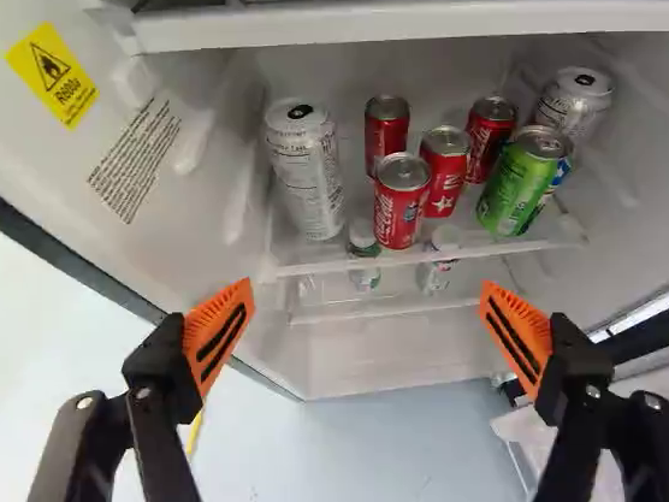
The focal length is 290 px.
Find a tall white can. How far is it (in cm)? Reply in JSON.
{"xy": [306, 171], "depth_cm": 26.6}
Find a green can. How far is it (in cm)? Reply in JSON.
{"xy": [521, 182], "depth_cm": 28.4}
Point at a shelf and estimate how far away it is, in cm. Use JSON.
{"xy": [426, 254], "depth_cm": 34.1}
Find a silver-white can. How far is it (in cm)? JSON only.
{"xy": [574, 102], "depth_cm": 27.2}
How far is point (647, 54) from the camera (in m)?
0.247
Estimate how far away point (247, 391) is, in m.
0.583
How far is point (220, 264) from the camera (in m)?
0.241
